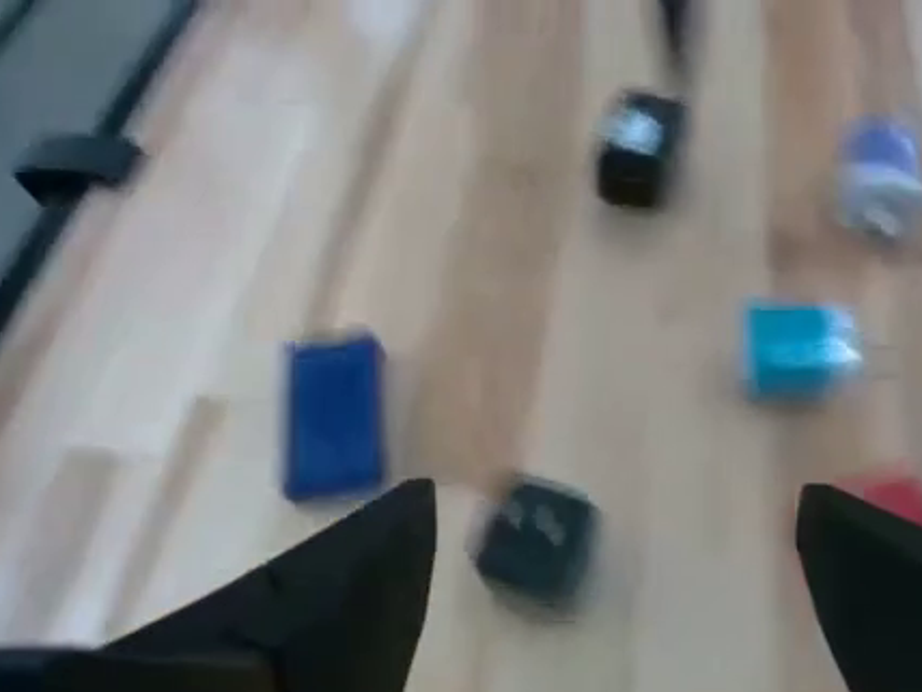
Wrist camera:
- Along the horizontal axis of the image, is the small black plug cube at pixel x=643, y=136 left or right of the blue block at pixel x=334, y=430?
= right
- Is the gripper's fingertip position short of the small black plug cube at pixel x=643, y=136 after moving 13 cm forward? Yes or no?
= Yes.
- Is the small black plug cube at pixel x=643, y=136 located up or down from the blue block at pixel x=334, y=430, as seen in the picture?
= up
